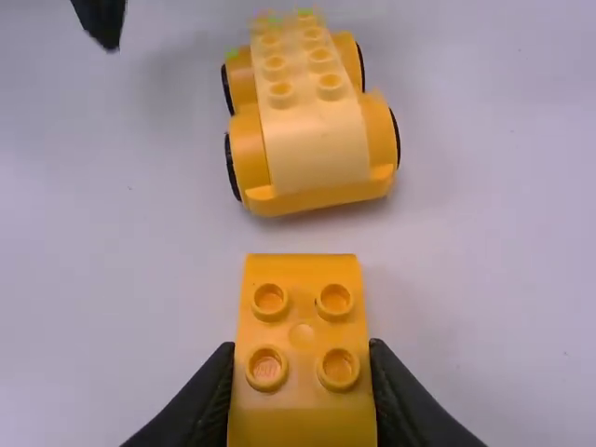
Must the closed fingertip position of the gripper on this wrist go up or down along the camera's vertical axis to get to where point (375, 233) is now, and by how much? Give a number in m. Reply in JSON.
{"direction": "up", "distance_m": 0.033}

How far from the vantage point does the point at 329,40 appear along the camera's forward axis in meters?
0.141

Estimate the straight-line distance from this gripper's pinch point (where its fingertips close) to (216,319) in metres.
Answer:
0.038

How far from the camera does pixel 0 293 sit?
135 mm

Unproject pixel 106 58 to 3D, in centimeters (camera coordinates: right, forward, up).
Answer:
(-12.4, 23.2, 10.9)

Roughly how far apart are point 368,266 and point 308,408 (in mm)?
60

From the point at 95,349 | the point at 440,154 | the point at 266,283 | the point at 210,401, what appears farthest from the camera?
the point at 440,154

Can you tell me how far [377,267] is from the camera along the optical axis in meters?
0.126

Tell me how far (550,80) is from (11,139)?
0.905 ft

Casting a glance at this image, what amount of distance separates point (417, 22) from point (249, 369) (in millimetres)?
223

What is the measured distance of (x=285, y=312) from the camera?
88mm

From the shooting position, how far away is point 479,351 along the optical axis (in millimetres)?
106

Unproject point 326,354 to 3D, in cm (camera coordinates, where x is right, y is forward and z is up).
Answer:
(0.6, 8.1, -2.8)

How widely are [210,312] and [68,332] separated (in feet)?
0.163

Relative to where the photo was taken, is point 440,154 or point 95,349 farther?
point 440,154

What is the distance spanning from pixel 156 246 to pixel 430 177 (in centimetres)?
11.1

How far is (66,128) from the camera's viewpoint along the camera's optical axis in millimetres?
192

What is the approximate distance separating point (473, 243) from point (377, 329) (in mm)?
47

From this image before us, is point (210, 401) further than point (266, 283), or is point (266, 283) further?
point (266, 283)

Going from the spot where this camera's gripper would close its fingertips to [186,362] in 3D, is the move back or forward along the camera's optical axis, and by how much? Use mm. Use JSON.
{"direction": "forward", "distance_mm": 18}

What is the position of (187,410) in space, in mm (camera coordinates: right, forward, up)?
(-19, 61, -31)

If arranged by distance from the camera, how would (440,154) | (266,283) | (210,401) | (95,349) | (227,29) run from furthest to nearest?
(227,29) → (440,154) → (95,349) → (266,283) → (210,401)

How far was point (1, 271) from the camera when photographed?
141 millimetres

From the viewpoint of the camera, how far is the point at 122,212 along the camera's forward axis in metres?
0.153

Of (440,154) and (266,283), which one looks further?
(440,154)

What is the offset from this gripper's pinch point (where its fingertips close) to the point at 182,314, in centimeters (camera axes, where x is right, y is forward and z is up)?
(-4.0, 2.8, 0.6)

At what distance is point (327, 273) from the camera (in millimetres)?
96
